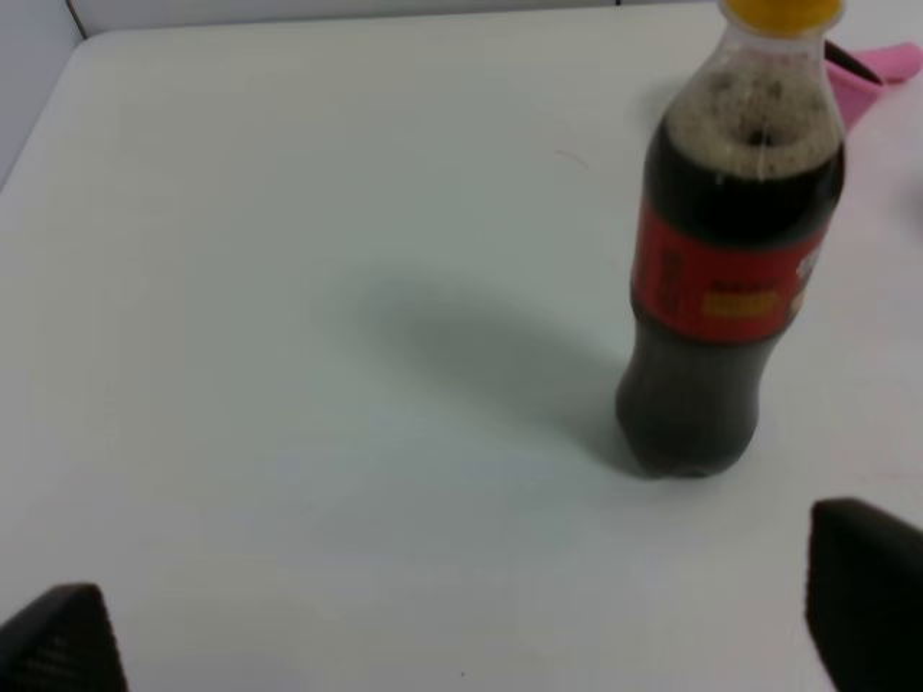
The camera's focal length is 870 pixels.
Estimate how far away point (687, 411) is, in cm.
35.5
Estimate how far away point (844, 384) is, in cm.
41.7
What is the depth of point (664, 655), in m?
0.338
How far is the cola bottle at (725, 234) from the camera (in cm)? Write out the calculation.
Actual size ~ 5.7 cm
Endpoints: (638, 223), (819, 246)
Size in the image = sqrt((819 - 638)**2 + (246 - 223)**2) = 182 px
Distance from the camera = focal length * actual size / size in the image = 870 * 5.7 / 182 = 27.2 cm
